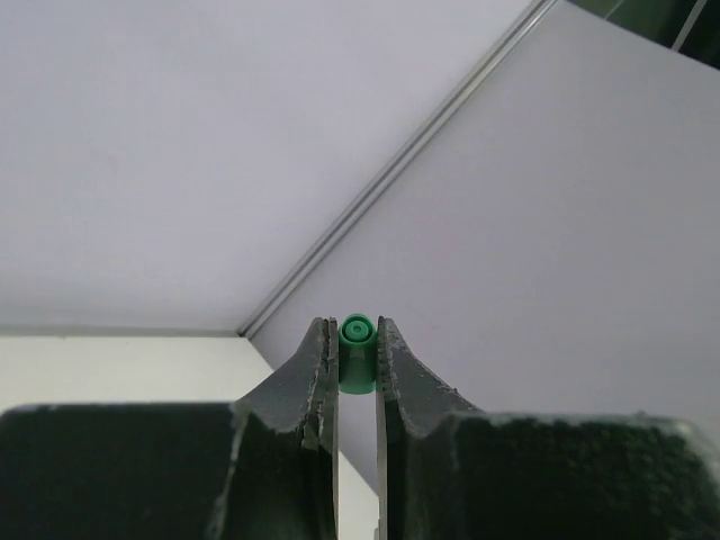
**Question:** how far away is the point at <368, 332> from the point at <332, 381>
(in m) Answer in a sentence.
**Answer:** The distance of the point at <332, 381> from the point at <368, 332> is about 0.03 m.

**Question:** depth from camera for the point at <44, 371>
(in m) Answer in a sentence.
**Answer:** The distance between the camera and the point at <44, 371> comes out to 0.48 m.

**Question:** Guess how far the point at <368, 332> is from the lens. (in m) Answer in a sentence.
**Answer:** Measured from the camera, the point at <368, 332> is 0.13 m away.

